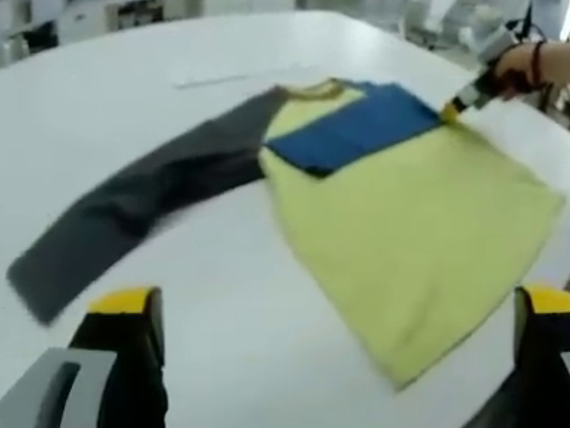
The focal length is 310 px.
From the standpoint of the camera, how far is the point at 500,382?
0.536ft

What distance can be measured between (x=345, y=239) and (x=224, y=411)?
0.589ft

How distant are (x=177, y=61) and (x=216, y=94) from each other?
206 mm

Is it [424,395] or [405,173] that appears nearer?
[424,395]

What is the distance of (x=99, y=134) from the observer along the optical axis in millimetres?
382

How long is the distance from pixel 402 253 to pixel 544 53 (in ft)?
1.052

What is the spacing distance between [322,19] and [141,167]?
0.908m

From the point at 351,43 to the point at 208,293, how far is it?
2.435 feet

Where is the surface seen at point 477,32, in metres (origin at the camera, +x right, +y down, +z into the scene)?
(0.251, -0.237, 0.292)

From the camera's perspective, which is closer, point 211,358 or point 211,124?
point 211,358

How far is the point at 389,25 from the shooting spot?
2.162 m

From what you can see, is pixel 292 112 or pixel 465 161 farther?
pixel 292 112

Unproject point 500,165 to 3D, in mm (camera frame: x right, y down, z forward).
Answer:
(308, -60, 356)

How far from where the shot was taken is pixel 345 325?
0.215 meters

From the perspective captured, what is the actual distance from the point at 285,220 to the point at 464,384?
212mm

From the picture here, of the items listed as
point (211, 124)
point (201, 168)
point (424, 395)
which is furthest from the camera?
point (211, 124)

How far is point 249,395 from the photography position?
17.7cm

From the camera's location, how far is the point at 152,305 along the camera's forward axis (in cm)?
10.1

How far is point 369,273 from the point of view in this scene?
24.6 cm

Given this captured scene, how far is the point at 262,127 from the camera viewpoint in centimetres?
39.9

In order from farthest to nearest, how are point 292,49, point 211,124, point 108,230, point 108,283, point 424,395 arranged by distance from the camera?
point 292,49 > point 211,124 > point 108,230 > point 108,283 > point 424,395

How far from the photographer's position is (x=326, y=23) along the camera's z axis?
34.32 inches

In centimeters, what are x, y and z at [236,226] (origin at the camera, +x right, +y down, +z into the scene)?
(-4.6, 1.2, 28.6)
